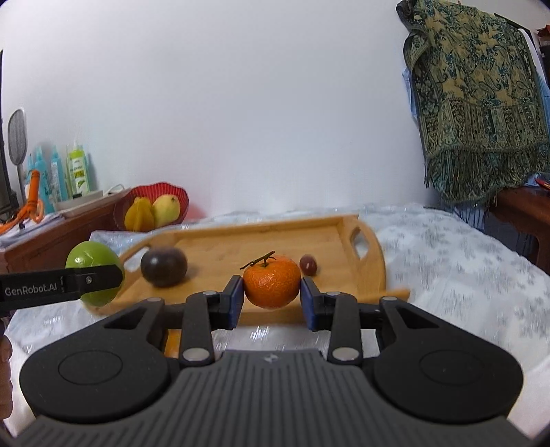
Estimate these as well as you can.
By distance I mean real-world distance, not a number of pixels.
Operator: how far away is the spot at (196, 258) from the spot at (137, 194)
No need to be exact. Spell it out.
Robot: Forty-four centimetres.
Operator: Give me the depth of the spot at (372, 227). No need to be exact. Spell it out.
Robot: Forty-six centimetres.
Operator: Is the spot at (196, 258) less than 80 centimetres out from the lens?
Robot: Yes.
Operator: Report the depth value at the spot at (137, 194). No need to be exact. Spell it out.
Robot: Seventy centimetres.
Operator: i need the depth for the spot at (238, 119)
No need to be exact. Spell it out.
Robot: Seventy-one centimetres.
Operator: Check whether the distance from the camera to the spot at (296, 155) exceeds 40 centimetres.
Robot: Yes.
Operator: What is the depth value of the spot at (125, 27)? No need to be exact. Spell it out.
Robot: Sixty-two centimetres.
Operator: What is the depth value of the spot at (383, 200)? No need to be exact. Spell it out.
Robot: Seventy-four centimetres.
